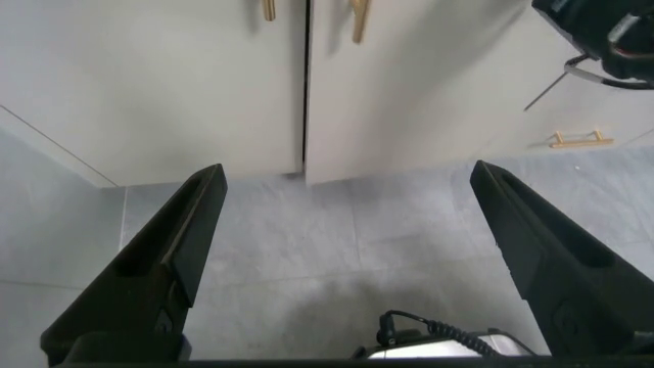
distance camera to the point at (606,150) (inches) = 39.9
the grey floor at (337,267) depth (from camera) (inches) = 32.8
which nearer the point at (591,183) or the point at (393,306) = point at (393,306)
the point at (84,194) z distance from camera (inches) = 26.7
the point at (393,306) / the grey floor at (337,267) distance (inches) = 6.6
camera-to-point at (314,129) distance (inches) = 24.0
